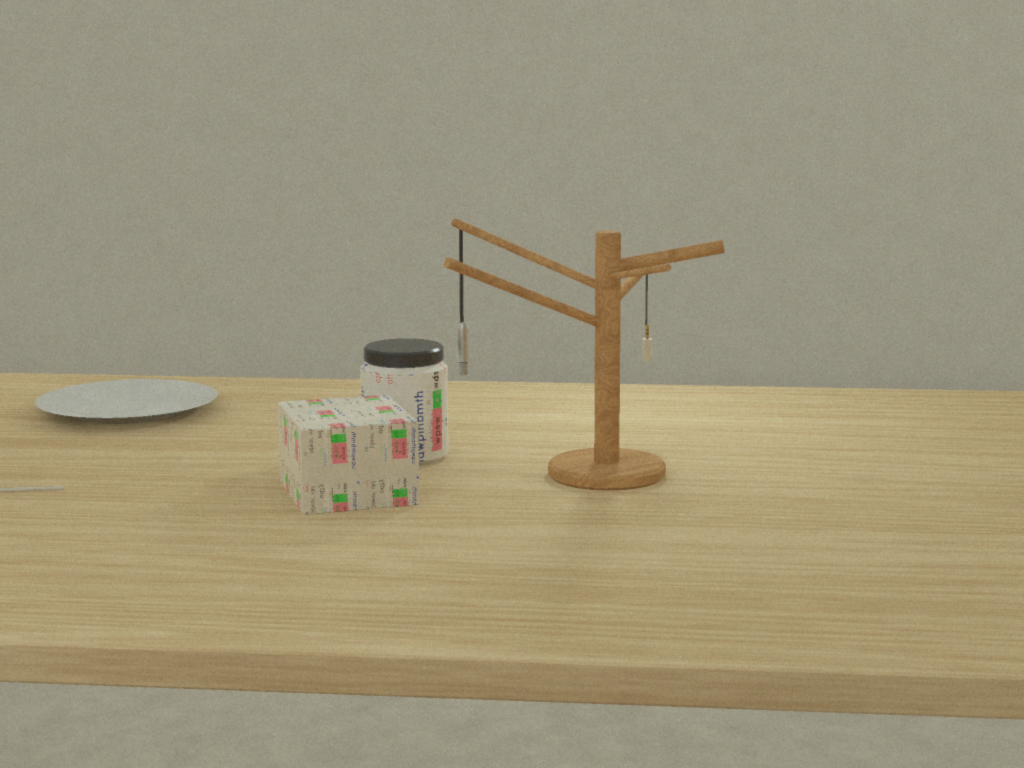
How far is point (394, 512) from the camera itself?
154.0 centimetres

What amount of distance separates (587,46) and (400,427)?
3720 mm

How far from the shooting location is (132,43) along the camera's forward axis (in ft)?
17.026

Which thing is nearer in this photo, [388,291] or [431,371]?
[431,371]

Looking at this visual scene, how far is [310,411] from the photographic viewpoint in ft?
5.201

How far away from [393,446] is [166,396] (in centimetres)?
51.1

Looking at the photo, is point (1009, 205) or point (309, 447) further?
point (1009, 205)

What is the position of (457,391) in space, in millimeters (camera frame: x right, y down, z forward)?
(-61, 8, 2017)

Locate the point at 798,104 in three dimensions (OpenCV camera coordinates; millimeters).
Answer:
(817, -797, 5111)

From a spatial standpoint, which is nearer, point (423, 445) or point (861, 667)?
point (861, 667)

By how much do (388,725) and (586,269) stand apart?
8.520 ft

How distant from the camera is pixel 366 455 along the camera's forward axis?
1539 mm

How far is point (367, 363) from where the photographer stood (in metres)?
1.691

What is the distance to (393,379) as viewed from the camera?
166.8 cm

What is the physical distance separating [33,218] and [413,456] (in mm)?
4031

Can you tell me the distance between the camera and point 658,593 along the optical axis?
1327mm

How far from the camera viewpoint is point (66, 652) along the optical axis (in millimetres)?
1229
